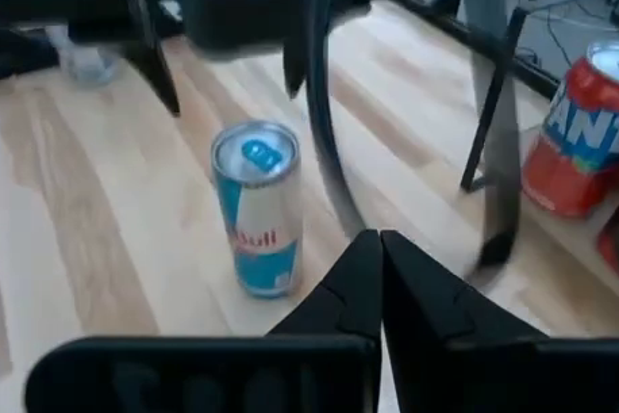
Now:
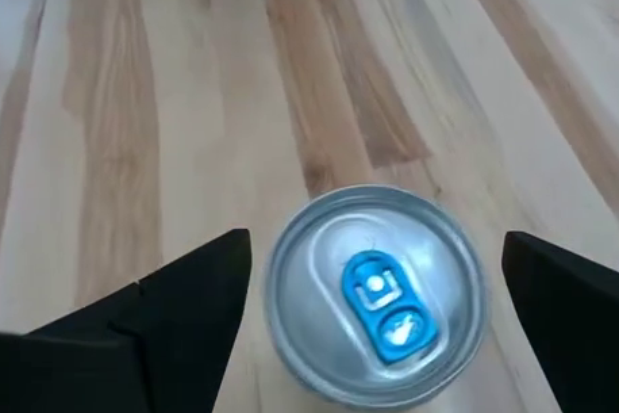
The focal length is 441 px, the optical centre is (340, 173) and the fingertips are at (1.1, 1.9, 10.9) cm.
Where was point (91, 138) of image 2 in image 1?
[48, 198]
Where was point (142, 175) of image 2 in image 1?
[97, 208]
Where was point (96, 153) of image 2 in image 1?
[56, 206]
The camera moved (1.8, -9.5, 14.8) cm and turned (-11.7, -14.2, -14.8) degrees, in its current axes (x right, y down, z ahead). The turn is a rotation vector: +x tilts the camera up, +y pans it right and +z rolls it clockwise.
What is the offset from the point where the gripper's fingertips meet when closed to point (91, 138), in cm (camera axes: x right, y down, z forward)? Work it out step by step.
Match in image 1: (48, 198)
Lens distortion: small
With the camera's turn undone = (48, 198) rotated by (11.7, 14.2, 14.8) degrees = (194, 55)
Shift in x = 194 − 91 = 103 px
Pixels from centre = 194 − 340 = -146 px
Depth = (focal length × move right − pixels from centre × move ahead) / shift = (441 × 1.8 − (-146) × 14.8) / 103 = (793.8 − (-2160.8)) / 103 = 2954.6 / 103 = 28.7 cm
Right of the camera ≈ -16.4 cm
Down from the camera ≈ -2.3 cm
Offset = (right, down, depth) − fingertips = (-16.4, -2.3, 28.7) − (1.1, 1.9, 10.9) = (-17.5, -4.2, 17.8) cm
Between the fingers? no
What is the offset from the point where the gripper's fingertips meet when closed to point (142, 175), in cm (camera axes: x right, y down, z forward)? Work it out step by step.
Match in image 1: (97, 208)
Lens distortion: small
With the camera's turn undone = (97, 208) rotated by (11.7, 14.2, 14.8) degrees = (231, 74)
Shift in y = 74 − 175 = -101 px
Pixels from centre = 74 − 173 = -99 px
Depth = (focal length × move down − pixels from centre × move ahead) / shift = (441 × (-9.5) − (-99) × 14.8) / (-101) = (-4189.5 − (-1465.2)) / (-101) = -2724.3 / (-101) = 27.0 cm
Right of the camera = (x − centre x) × depth / focal length = (142 − 340) × 27.0 / 441 = -12.1 cm
Down from the camera = (y − centre y) × depth / focal length = (175 − 173) × 27.0 / 441 = 0.1 cm
Offset = (right, down, depth) − fingertips = (-12.1, 0.1, 27.0) − (1.1, 1.9, 10.9) = (-13.2, -1.8, 16.1) cm
Between the fingers? no
